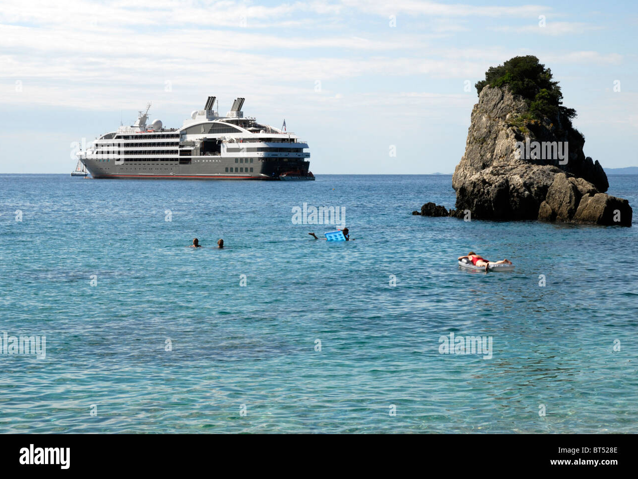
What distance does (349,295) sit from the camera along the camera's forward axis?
24.4m

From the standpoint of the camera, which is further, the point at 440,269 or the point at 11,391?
the point at 440,269

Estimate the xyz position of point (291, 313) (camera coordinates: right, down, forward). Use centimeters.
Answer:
(-93, 252, 2089)

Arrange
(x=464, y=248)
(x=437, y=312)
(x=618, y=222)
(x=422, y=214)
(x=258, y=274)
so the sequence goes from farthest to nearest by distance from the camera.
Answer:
(x=422, y=214) > (x=618, y=222) > (x=464, y=248) > (x=258, y=274) > (x=437, y=312)

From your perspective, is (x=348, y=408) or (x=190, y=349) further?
(x=190, y=349)

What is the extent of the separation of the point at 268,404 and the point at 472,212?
50.2 m

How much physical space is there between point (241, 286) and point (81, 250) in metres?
17.1

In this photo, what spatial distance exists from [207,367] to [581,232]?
1522 inches

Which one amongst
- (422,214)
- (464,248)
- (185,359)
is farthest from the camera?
(422,214)

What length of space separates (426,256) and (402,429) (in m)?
25.5

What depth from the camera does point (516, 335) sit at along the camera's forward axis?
18130 millimetres

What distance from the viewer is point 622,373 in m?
14.4

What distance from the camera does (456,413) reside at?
11.9 m

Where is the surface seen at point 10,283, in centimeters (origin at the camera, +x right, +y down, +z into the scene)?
(-1337, 189, 2652)

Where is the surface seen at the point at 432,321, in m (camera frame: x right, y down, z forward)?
(3.62, 2.60, 19.55)

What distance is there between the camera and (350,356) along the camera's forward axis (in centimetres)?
1574

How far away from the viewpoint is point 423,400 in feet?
41.3

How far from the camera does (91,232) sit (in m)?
49.8

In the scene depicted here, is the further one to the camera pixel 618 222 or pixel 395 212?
pixel 395 212

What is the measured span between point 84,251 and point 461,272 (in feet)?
75.3

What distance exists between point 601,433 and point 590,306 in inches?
462

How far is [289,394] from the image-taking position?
1296 centimetres

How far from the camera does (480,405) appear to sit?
12.4 meters
